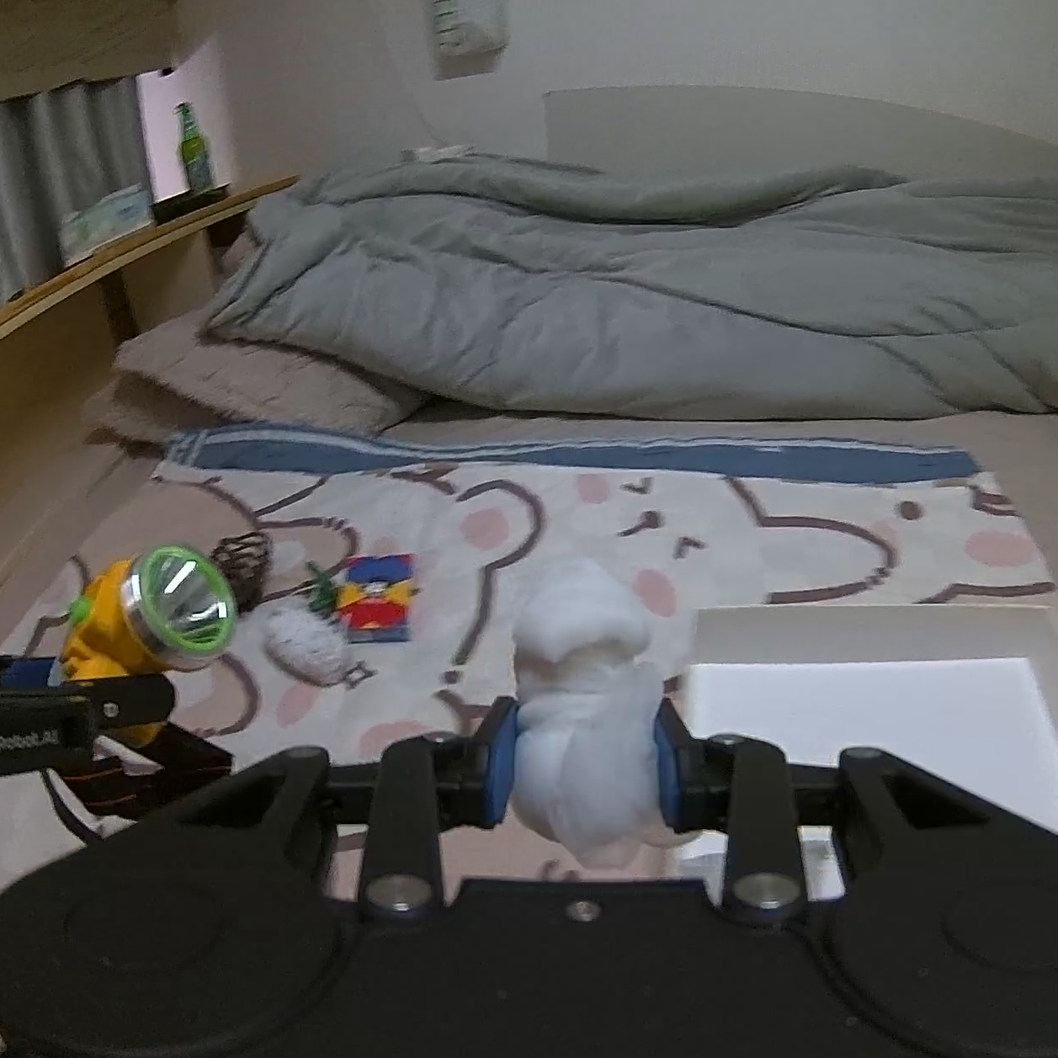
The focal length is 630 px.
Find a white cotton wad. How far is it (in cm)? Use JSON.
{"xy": [586, 776], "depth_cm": 11.7}
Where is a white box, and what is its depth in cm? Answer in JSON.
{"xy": [979, 696], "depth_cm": 37.0}
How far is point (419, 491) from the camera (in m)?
0.60
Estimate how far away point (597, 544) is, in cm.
53.0
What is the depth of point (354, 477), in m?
0.64
